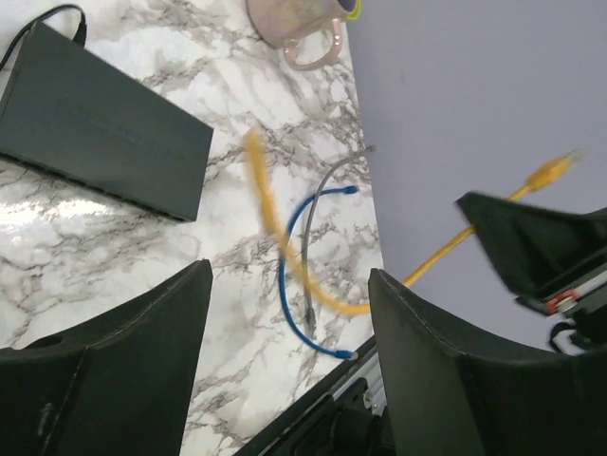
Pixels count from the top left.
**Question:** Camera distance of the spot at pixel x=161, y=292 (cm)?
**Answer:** 10.9 cm

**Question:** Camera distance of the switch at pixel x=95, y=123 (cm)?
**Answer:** 28.0 cm

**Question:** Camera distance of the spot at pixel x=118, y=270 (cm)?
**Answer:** 31.0 cm

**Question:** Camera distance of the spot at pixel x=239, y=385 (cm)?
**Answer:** 40.4 cm

